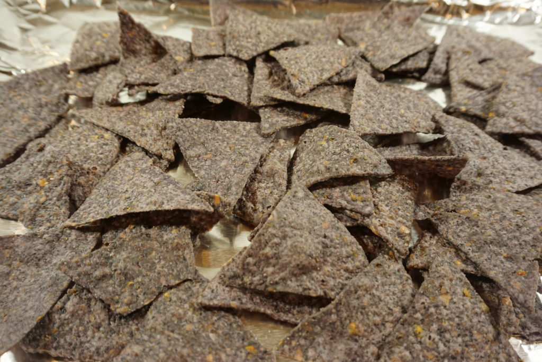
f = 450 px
* **point-to-point distance the speckled chip surface at pixel x=299, y=250–the triangular tortilla chip at pixel x=135, y=193:** 7.2 centimeters.
* **the speckled chip surface at pixel x=299, y=250 est. width:** 5.1 centimeters.
